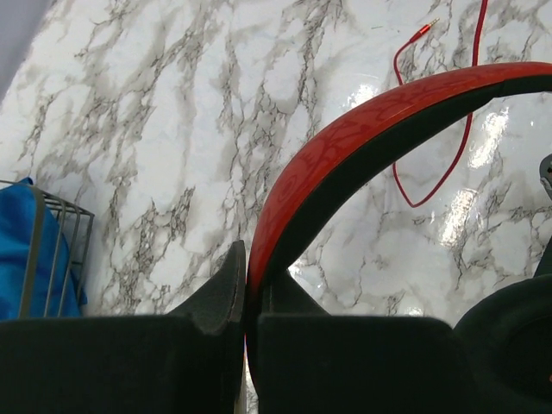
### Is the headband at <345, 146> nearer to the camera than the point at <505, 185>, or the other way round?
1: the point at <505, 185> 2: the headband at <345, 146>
2

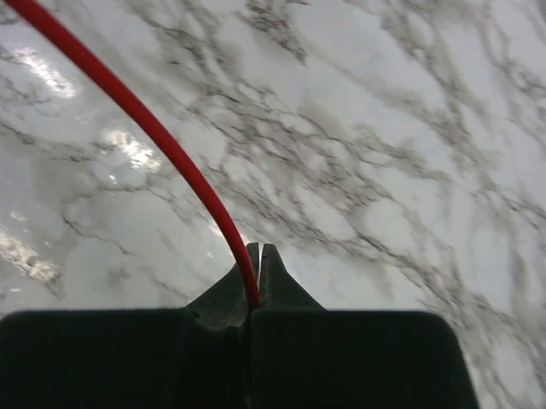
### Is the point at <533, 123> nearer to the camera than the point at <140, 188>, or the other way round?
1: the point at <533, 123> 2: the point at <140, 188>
2

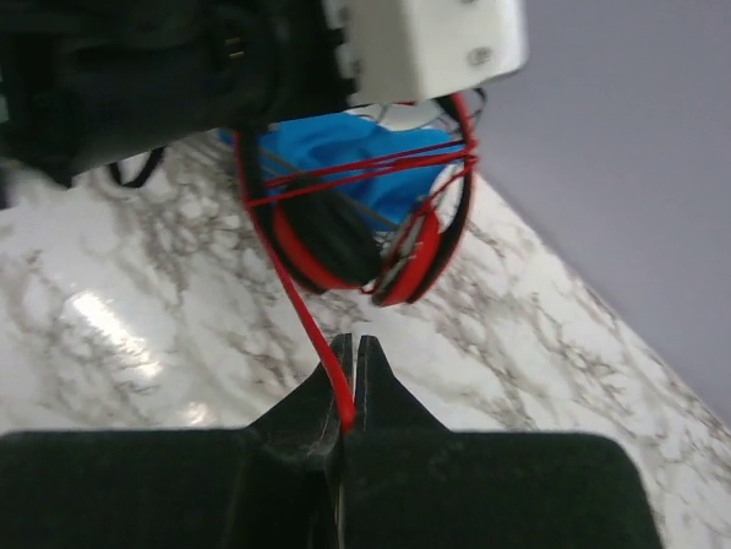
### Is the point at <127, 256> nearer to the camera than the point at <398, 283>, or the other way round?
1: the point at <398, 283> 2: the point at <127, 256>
1

